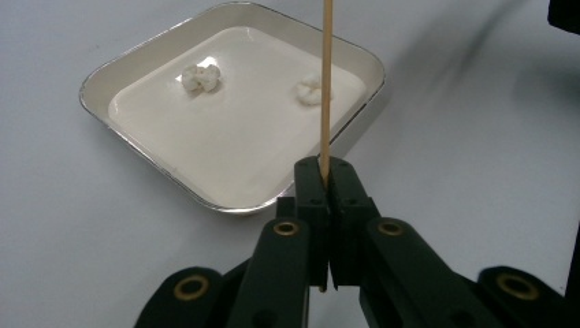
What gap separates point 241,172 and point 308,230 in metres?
0.100

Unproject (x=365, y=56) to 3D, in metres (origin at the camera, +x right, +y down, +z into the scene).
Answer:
(0.052, -0.074, 0.204)

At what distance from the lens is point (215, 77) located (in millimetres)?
194

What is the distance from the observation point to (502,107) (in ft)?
0.658

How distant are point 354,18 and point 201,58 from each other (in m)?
0.141

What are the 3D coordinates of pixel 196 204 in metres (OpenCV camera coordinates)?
(-0.049, 0.021, 0.154)

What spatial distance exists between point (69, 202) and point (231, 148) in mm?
89

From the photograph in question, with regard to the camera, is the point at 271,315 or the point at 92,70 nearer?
the point at 271,315

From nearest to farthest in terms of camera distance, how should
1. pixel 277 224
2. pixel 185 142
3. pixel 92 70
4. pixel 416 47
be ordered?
1. pixel 277 224
2. pixel 185 142
3. pixel 92 70
4. pixel 416 47

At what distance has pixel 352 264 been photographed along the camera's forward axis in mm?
75

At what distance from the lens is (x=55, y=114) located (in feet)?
0.621

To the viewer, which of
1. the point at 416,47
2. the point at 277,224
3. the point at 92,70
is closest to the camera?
the point at 277,224

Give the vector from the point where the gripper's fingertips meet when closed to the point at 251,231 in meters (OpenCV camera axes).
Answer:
(-0.029, 0.026, 0.033)

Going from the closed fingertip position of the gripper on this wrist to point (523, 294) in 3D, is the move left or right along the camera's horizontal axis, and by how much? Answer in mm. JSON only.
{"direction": "right", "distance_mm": 33}

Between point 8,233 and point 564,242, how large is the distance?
0.271 m

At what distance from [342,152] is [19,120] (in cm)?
20.3

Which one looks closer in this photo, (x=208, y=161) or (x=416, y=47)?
(x=208, y=161)

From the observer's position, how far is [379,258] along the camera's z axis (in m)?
0.062

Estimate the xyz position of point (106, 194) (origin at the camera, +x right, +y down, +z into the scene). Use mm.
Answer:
(-98, 16, 156)

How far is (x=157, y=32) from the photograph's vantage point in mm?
246

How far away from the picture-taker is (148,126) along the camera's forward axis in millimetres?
182

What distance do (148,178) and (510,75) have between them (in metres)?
0.260

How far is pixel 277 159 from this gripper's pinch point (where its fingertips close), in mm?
60

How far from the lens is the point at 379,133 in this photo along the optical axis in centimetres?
18.5

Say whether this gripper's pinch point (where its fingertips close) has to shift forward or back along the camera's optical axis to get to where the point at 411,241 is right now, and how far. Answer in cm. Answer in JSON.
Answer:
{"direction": "back", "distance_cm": 4.9}

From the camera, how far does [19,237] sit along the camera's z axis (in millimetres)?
142
